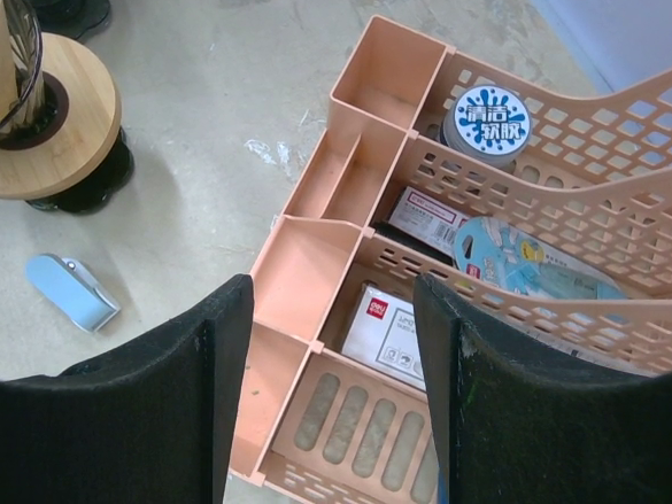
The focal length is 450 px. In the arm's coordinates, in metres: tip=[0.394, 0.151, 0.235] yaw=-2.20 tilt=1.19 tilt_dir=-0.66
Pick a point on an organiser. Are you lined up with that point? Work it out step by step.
Organiser: at (572, 200)
Spot straight below the gripper: (316, 323)
Error right in the picture ≈ 0.174 m
Error up in the picture ≈ 0.084 m
Picture right, in the arm's axes = (cos(yaw), sin(yaw)) = (cos(-2.20), sin(-2.20)) = (-0.589, -0.808)
Picture up, in the arm's axes = (-sin(yaw), cos(yaw)) = (0.808, -0.589)
Move = error right × picture right + error up × picture up = 0.174 × (-0.589, -0.808) + 0.084 × (0.808, -0.589) = (-0.035, -0.190) m
Goal = tip + move = (0.394, 0.151) + (-0.035, -0.190) = (0.359, -0.039) m
Length of the move = √((-0.035)² + (-0.190)²) = 0.193 m
Lined up (within 0.02 m)? 0.193 ≥ 0.02, so no
